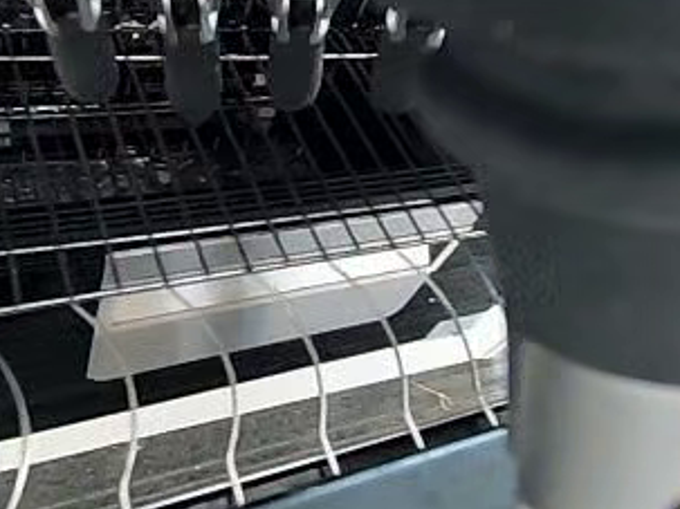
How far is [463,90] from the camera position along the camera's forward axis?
0.066 metres

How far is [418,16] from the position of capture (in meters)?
0.067

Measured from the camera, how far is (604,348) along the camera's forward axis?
0.071m

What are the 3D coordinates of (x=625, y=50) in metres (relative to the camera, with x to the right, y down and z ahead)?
(0.021, -0.015, 0.053)

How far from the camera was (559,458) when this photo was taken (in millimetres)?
81

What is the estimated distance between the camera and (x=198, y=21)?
0.149 meters

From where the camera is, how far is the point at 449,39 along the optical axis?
0.065m

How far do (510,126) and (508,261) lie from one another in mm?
17

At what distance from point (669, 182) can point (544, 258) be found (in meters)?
0.015

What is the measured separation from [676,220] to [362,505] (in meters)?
0.098

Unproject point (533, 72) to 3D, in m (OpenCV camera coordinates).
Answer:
(0.016, -0.015, 0.059)

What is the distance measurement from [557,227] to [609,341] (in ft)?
0.044

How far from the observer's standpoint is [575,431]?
7.8cm

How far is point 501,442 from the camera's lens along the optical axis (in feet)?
0.510

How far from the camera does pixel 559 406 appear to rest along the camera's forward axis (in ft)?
0.256

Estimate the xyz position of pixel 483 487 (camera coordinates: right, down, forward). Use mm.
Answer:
(29, 48, 150)

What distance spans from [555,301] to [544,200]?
0.012 m
